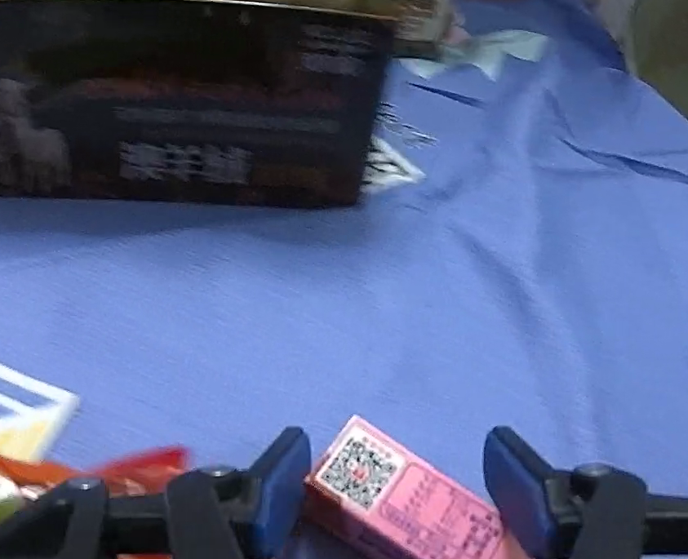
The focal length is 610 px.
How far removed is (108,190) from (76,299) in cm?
5.9

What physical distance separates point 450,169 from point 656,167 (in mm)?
159

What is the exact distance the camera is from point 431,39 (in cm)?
40.2

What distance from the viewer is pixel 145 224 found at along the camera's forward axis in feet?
0.724

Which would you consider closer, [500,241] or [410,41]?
[500,241]

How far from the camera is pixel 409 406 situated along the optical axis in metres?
0.181

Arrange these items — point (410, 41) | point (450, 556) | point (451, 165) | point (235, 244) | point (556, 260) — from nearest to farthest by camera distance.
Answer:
point (450, 556), point (235, 244), point (556, 260), point (451, 165), point (410, 41)

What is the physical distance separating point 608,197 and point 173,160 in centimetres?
22.1

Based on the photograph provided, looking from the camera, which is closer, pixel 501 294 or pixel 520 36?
pixel 501 294

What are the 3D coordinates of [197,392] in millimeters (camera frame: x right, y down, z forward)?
(-43, 32, 172)

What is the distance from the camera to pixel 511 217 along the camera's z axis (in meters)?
0.252

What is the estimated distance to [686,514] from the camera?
0.264 ft

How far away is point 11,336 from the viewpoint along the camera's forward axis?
17.0 cm

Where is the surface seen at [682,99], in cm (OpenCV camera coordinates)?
(32.2, -17.8, 50.2)

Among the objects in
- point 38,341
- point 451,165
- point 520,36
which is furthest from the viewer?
point 520,36

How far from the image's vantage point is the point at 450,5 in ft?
1.277

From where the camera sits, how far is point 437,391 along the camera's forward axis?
0.187 meters

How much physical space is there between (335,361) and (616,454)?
0.318ft

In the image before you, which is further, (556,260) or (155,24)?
(556,260)

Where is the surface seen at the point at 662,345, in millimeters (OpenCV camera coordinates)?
(130, 27, 223)

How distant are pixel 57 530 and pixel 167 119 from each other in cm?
16.4

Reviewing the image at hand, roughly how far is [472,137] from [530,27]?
0.225m

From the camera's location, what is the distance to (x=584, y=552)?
70 millimetres
